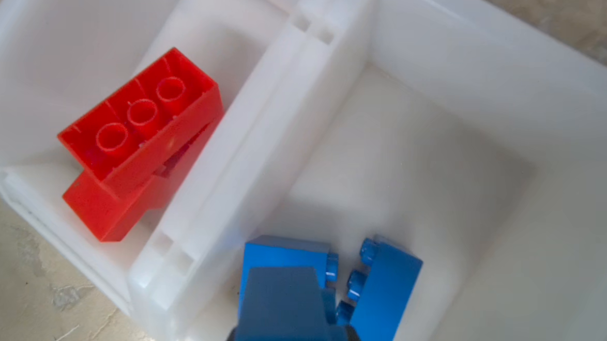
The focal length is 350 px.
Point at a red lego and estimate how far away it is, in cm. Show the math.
Location: (137, 127)
Endpoints: (85, 173), (210, 78)
Apparent size = sqrt((210 - 85)^2 + (173 - 78)^2) = 157 px
Actual size ≈ 6.5 cm
Depth = focal length * actual size / apparent size = 350 * 6.5 / 157 = 14.5 cm
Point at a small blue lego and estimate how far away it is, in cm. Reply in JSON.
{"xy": [378, 293], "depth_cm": 15.1}
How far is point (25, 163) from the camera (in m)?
0.187
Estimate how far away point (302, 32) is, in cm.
12.3
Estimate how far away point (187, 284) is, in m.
0.120
